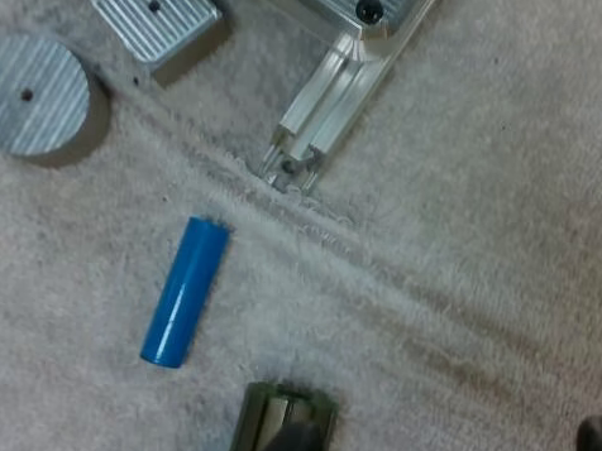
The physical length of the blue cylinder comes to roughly 6.4 centimeters.
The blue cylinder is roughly 1.8 centimeters across.
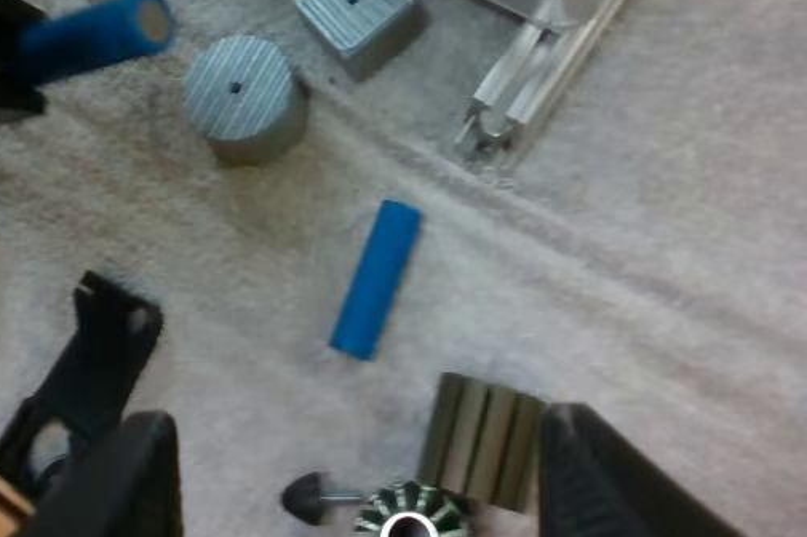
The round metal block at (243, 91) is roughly 4.7 centimeters across.
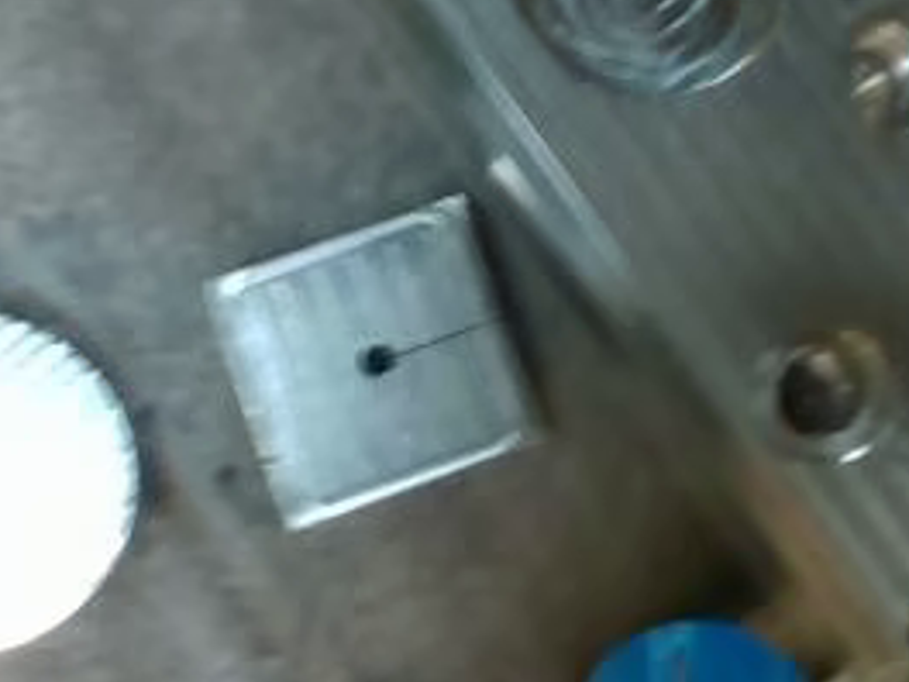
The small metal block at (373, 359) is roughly 4.0 centimeters across.
